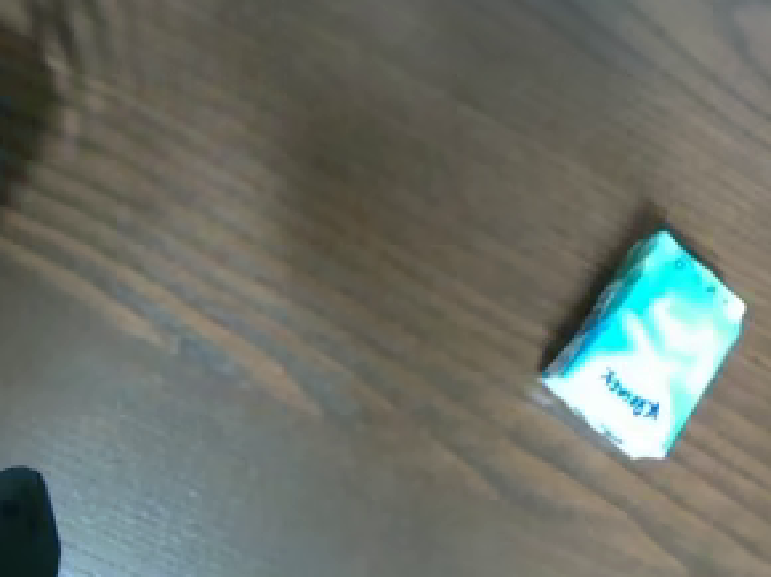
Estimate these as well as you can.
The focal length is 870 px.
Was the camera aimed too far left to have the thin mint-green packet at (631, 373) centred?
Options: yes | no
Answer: yes
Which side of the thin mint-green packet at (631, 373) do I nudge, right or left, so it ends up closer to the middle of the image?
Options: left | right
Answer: right
